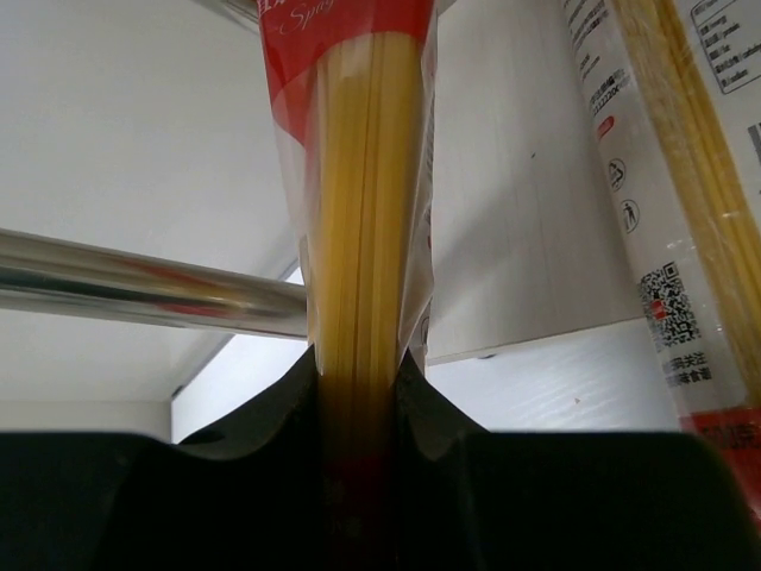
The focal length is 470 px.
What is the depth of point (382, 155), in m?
0.098
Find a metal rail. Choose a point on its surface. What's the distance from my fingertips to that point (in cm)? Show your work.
Where the fingertips would meet: pixel (361, 342), depth ≈ 14.9 cm
Metal rail: pixel (49, 276), depth ≈ 14.3 cm
Ahead = object depth - fingertip depth = 14.3 - 14.9 = -0.6 cm
Right of the fingertips ≈ -9.6 cm
Down from the fingertips ≈ -2.1 cm
Total distance = √(ahead² + right² + down²) = √((-0.6)² + (-9.6)² + (-2.1)²) = 9.8 cm
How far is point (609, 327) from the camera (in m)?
0.177
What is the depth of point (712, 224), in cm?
12.4
